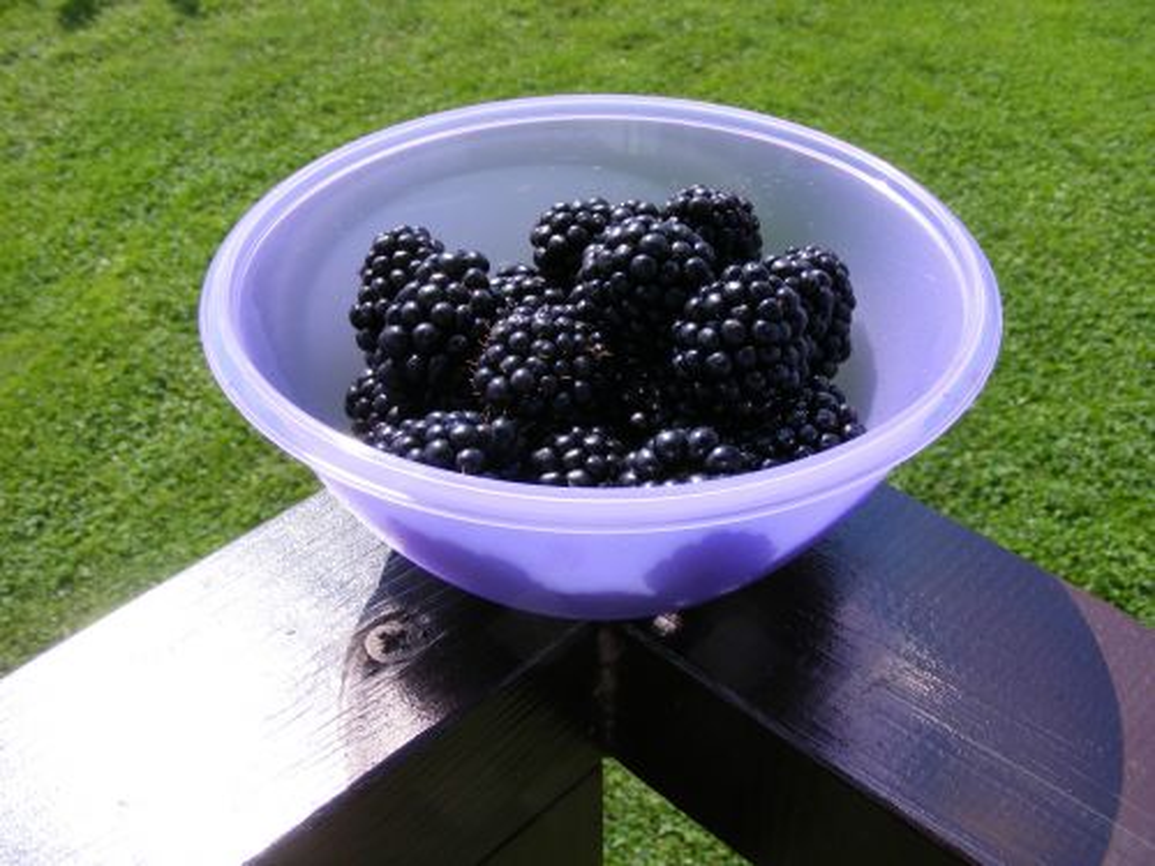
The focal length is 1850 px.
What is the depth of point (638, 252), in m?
0.344
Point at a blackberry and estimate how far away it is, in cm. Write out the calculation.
Position in the image: (740, 342)
Opposite edges: (717, 416), (765, 269)
Size in the image = √((765 - 717)² + (416 - 269)²) = 155 px
Real size ≈ 2.8 cm
Depth = focal length × real size / size in the image = 1850 × 2.8 / 155 = 33.4 cm
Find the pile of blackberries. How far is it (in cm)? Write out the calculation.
Position in the image: (604, 347)
Opposite edges: (363, 352), (848, 338)
Size in the image = √((848 - 363)² + (352 - 338)²) = 485 px
Real size ≈ 9.1 cm
Depth = focal length × real size / size in the image = 1850 × 9.1 / 485 = 34.7 cm
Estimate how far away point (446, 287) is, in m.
0.351
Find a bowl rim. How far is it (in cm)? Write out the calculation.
Position in the image: (594, 504)
Opposite edges: (206, 338), (996, 345)
Size in the image = √((996 - 206)² + (345 - 338)²) = 790 px
Real size ≈ 13.2 cm
Depth = focal length × real size / size in the image = 1850 × 13.2 / 790 = 30.9 cm
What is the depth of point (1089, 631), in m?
0.340
